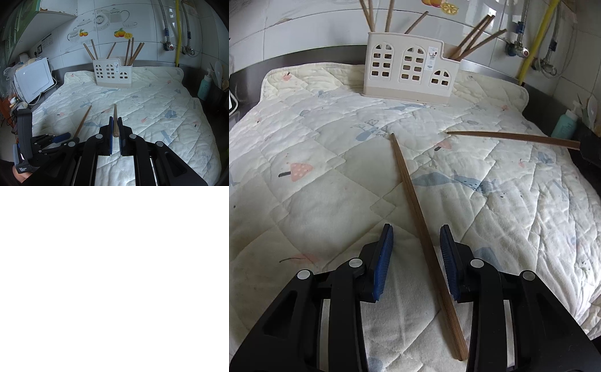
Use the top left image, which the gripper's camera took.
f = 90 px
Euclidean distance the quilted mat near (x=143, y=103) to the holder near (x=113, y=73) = 19.6 cm
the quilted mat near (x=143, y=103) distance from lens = 30.6 cm
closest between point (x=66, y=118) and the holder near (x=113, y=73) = point (x=66, y=118)
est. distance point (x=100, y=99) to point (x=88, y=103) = 4.9 cm
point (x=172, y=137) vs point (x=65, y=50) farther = point (x=65, y=50)
